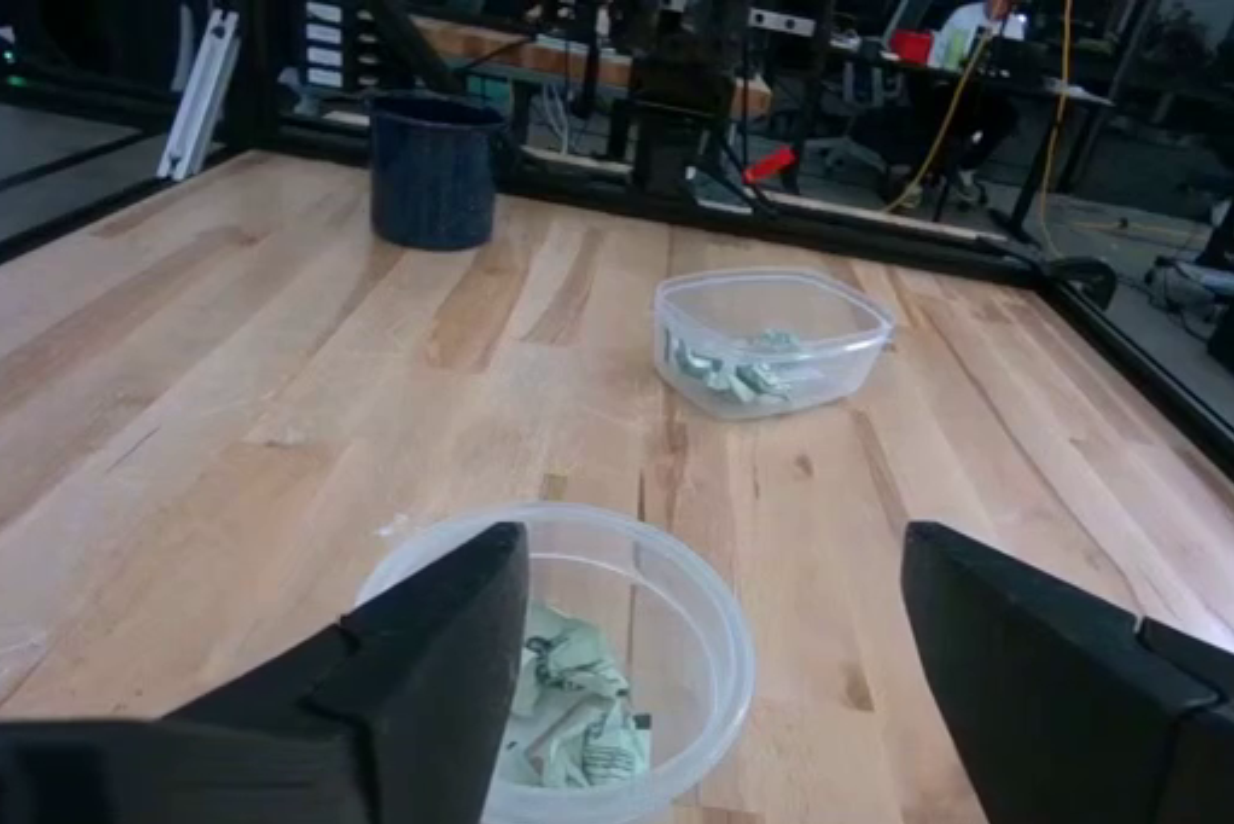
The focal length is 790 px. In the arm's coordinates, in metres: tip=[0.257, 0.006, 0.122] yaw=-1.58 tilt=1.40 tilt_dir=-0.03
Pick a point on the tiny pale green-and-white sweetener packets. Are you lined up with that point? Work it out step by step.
Tiny pale green-and-white sweetener packets: pixel (573, 697)
Going straight down, the gripper lands: below the image
Error right in the image ≈ -0.020 m
Error up in the image ≈ 0.078 m
Image right, in the arm's axes = (cos(yaw), sin(yaw)) = (cos(-1.58), sin(-1.58)) = (-0.009, -1.000)
Image up, in the arm's axes = (-sin(yaw), cos(yaw)) = (1.000, -0.009)
Move = error right * image right + error up * image up = -0.020 * (-0.009, -1.000) + 0.078 * (1.000, -0.009) = (0.078, 0.019) m
Target = tip + move = (0.257, 0.006) + (0.078, 0.019) = (0.335, 0.025) m
Distance to move = sqrt(0.078^2 + 0.019^2) = 0.080 m
Lined up (within 0.02 m)? 0.080 >= 0.02, so no
